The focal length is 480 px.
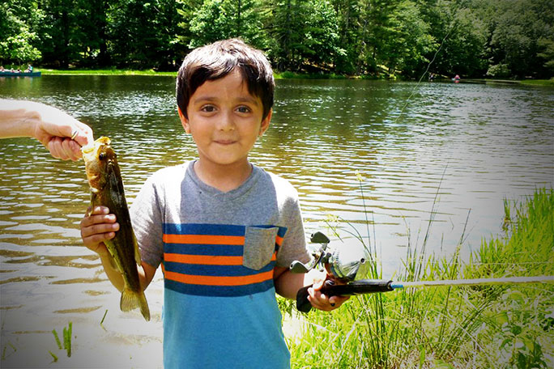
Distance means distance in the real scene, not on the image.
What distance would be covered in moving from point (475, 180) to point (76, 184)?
8275 millimetres

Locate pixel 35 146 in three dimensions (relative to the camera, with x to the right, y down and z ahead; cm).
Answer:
(-646, -103, 1278)

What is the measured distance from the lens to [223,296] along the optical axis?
1.75m

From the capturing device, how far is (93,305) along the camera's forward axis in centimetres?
480

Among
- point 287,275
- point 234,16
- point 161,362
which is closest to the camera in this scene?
point 287,275

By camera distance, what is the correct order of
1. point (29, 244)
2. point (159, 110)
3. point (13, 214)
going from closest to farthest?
point (29, 244), point (13, 214), point (159, 110)

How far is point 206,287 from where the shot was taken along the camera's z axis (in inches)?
69.0

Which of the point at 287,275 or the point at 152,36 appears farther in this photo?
the point at 152,36

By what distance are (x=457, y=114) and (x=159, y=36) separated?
136 feet

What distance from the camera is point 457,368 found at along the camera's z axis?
284 centimetres

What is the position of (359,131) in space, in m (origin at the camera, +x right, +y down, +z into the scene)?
(3.02, -1.95, 17.56)

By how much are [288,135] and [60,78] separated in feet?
101

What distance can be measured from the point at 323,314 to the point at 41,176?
821 centimetres

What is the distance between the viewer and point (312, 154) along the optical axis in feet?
42.5

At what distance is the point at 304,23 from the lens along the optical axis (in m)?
56.9

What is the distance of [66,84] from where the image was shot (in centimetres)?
3253

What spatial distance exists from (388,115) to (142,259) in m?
21.6

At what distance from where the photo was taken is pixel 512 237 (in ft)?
15.1

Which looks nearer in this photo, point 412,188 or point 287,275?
point 287,275

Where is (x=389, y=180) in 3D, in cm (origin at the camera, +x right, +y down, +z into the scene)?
(243, -8, 1035)

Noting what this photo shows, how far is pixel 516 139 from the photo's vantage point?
1611 cm

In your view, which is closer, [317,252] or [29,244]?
[317,252]

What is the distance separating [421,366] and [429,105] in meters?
26.9
